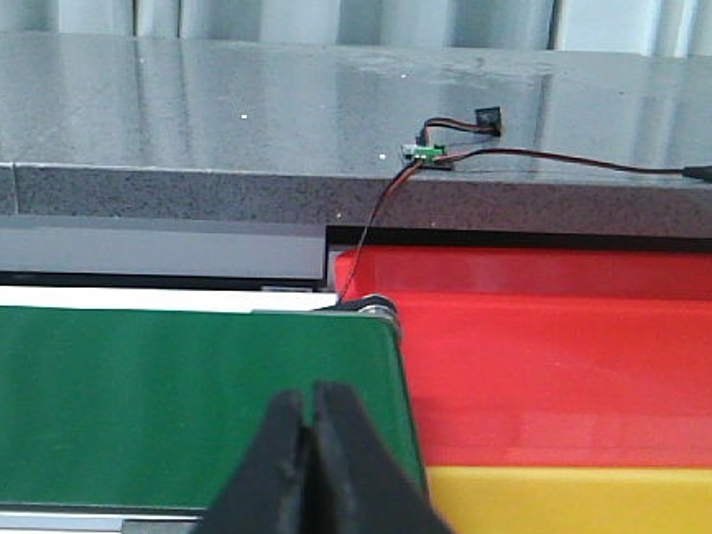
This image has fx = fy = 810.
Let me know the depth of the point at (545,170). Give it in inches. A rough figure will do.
24

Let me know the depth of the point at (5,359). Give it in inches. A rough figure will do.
15

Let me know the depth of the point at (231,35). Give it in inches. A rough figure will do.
49

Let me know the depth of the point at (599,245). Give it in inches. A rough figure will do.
24

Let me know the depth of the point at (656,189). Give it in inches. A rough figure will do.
23

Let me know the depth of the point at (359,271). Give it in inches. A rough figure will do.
23

